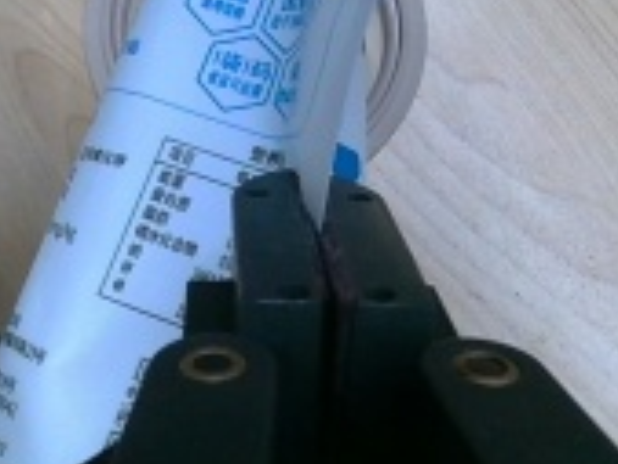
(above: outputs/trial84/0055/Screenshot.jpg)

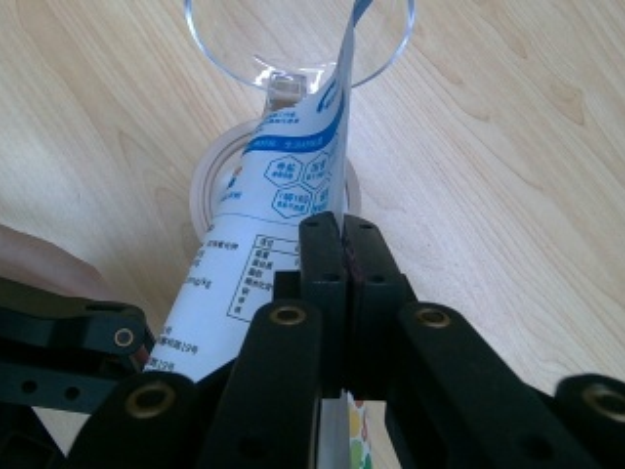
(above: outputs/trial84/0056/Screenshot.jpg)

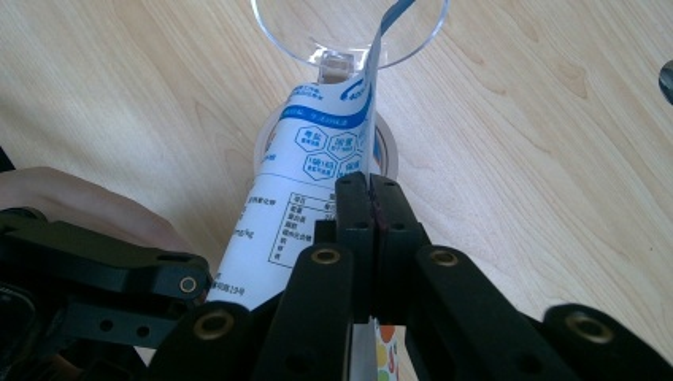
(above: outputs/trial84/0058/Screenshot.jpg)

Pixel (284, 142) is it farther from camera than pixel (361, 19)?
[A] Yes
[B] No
B
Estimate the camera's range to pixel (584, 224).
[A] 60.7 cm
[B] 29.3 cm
B
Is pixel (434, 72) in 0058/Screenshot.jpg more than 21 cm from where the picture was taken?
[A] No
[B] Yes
B
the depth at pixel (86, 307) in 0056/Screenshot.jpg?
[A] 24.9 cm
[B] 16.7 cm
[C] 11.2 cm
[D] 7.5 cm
C
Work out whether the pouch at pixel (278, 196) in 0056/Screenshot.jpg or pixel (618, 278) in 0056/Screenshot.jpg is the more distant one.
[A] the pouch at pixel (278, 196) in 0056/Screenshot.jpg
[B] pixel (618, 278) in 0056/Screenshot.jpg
B
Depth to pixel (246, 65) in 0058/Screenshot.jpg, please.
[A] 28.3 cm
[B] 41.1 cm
A
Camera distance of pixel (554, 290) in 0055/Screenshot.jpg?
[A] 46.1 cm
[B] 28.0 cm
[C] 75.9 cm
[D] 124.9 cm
B
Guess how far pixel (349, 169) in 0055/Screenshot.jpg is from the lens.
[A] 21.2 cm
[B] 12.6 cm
B
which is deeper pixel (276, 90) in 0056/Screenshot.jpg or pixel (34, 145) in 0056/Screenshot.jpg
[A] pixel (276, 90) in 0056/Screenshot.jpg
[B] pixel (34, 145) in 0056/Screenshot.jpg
B
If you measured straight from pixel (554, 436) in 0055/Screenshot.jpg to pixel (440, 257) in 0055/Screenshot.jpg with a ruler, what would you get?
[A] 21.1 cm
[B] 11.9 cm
A
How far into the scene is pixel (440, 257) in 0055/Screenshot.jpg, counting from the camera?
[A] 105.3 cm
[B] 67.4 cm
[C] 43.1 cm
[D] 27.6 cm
D
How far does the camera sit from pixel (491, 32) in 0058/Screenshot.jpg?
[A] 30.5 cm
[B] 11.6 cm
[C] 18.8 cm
A
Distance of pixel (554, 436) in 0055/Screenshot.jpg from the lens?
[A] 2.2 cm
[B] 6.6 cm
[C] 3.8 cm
B
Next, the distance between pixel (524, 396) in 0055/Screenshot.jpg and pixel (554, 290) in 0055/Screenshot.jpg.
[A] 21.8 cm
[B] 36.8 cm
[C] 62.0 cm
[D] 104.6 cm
A
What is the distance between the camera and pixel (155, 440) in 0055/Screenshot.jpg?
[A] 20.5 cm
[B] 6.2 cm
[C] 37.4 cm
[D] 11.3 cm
B
